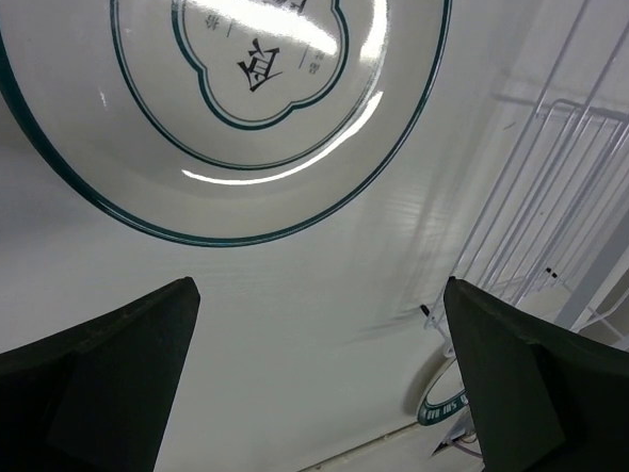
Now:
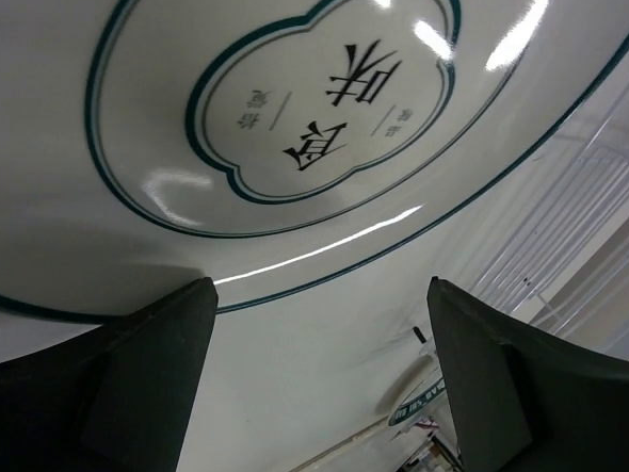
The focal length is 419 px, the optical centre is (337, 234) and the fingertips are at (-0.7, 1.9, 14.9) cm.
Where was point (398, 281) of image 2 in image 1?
[384, 243]
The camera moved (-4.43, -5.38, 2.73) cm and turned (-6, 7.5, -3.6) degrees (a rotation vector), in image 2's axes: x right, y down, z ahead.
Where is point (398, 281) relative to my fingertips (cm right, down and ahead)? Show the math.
Match in image 1: (384, 243)
Lens distortion: small
Corrected for the turn = (384, 243) rotated by (6, -7.5, 3.6) degrees = (330, 200)
Disparity in y = 200 - 281 = -81 px
Pixels from centre = 200 - 234 = -34 px
Depth = (focal length × move down - pixels from centre × move ahead) / disparity = (419 × (-5.38) - (-34) × 2.73) / (-81) = (-2254.22 - (-92.82)) / (-81) = -2161.4 / (-81) = 26.7 cm
Right of the camera = (x - centre x) × depth / focal length = (398 - 337) × 26.7 / 419 = 3.9 cm
Down from the camera = (y - centre y) × depth / focal length = (281 - 234) × 26.7 / 419 = 3.0 cm
From the fingertips = (right, down, depth) - fingertips = (3.9, 3.0, 26.7) - (-0.7, 1.9, 14.9) = (4.6, 1.1, 11.8) cm
Between the fingers? no
